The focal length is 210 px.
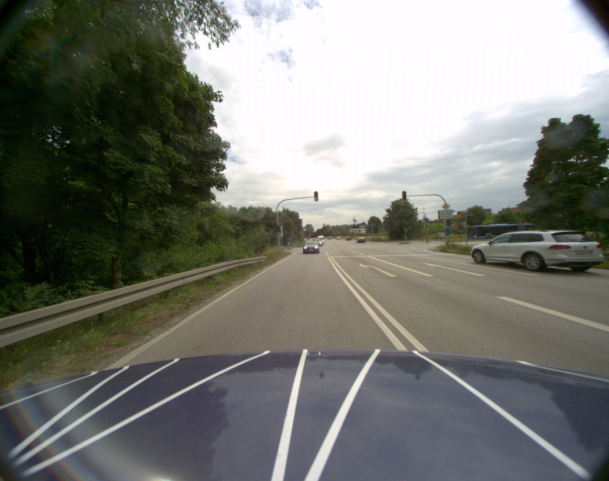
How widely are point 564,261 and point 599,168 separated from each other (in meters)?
16.9

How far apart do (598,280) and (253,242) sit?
2070 cm

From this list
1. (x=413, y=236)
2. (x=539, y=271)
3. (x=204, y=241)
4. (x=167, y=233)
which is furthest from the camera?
(x=413, y=236)

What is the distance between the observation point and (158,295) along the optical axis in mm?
4674

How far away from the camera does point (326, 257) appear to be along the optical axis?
19301 millimetres

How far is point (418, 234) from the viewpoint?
5276 centimetres

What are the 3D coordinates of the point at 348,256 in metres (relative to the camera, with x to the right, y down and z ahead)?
(3.98, 1.26, 19.91)

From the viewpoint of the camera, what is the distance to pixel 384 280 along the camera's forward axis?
27.0 feet

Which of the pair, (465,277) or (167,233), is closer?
(167,233)

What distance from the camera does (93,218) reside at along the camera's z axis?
269 inches

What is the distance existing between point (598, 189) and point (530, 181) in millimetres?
4200

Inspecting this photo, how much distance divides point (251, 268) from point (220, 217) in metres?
12.6

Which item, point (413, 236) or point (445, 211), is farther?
point (413, 236)

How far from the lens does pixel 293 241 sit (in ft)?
182

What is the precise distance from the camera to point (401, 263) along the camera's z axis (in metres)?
13.4

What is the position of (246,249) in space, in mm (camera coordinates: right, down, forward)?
(-5191, 571, 18824)

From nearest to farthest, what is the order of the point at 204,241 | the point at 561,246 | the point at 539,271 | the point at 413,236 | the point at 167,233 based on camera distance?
the point at 167,233 < the point at 561,246 < the point at 539,271 < the point at 204,241 < the point at 413,236

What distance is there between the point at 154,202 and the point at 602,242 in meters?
15.1

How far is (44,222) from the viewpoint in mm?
6729

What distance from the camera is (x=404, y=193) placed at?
2126 cm

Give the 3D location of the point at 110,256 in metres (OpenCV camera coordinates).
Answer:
(-5.71, 0.39, 6.26)

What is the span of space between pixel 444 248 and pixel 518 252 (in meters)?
11.9

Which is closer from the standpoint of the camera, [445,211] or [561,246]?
[561,246]
